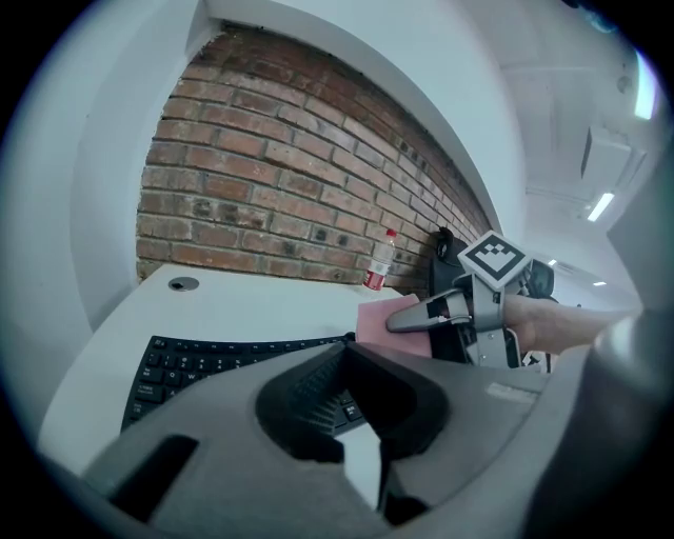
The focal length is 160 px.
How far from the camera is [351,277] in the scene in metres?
0.580

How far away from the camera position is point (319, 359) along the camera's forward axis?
8.4 cm

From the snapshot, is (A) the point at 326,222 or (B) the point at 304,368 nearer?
(B) the point at 304,368

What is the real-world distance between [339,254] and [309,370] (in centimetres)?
46.3

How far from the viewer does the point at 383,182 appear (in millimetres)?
510

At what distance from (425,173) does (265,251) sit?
2.323 ft

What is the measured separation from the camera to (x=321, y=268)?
20.12 inches

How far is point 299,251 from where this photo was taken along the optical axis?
1.500ft

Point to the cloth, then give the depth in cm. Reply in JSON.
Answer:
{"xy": [382, 320], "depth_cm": 22.1}

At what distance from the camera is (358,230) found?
1.732 feet

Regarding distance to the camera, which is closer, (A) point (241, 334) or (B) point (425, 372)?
(B) point (425, 372)

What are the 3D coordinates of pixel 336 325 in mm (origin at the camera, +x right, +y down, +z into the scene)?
(-10, 119, 319)

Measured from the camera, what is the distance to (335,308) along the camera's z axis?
0.383 metres

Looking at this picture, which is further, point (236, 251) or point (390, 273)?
point (390, 273)

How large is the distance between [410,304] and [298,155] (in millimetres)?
437

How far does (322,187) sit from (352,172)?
0.367 ft

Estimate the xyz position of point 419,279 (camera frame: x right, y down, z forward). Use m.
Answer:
(0.422, 0.059, 0.806)

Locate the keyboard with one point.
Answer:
(200, 364)

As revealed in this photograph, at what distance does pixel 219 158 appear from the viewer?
0.913ft
